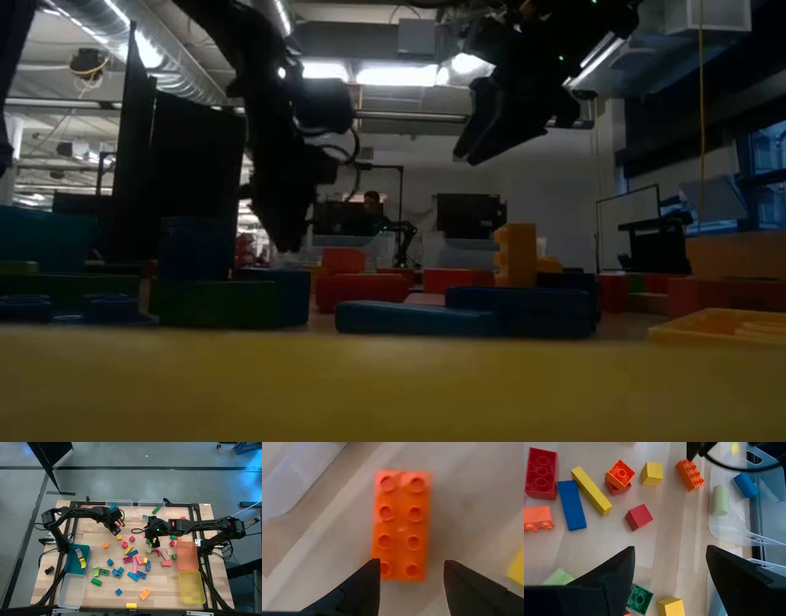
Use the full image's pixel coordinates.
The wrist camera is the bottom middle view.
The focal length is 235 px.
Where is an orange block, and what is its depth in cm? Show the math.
Position in the image: (401, 525)
Opposite edges: (399, 581), (403, 470)
Apparent size = √((403 − 399)² + (581 − 470)²) = 111 px
Actual size ≈ 6.3 cm
Depth = focal length × actual size ÷ apparent size = 235 × 6.3 ÷ 111 = 13.3 cm
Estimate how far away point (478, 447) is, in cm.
14.4
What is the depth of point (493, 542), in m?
0.150
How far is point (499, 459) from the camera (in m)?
0.144
